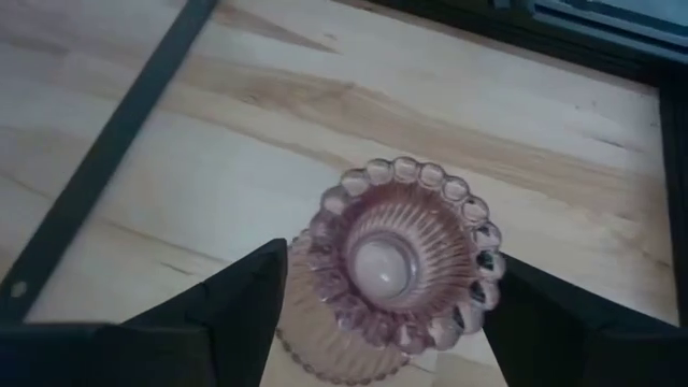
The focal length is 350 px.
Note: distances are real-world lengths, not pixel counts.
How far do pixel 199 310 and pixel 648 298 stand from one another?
19.6 centimetres

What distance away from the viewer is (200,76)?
0.608ft

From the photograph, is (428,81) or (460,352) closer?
(460,352)

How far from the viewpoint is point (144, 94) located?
0.584ft

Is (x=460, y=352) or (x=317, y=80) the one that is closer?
(x=460, y=352)

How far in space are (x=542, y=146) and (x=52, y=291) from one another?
24.0cm

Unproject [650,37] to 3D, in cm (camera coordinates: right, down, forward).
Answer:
(17.3, -9.0, 19.7)

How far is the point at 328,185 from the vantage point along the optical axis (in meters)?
0.17

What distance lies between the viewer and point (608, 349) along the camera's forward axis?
0.05 metres

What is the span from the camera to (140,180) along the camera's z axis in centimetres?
16.1

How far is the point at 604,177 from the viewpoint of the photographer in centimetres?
18.4

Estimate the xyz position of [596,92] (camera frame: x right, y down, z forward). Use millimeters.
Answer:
(150, -62, 208)

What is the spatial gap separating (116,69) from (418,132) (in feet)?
0.53

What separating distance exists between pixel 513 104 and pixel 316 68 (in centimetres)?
11.3

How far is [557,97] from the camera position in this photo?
204 millimetres

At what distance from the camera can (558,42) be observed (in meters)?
0.21

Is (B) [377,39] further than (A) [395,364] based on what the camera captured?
Yes
